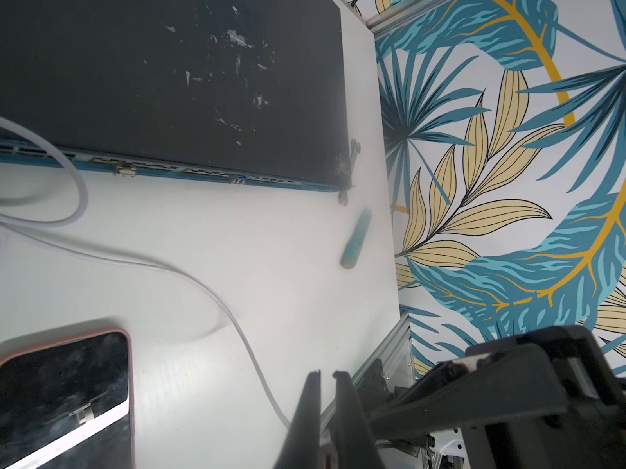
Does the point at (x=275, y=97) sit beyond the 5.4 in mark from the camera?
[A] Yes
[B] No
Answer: A
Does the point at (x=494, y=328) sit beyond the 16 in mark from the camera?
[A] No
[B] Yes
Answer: B
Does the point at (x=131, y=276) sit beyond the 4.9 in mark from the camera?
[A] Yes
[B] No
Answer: A
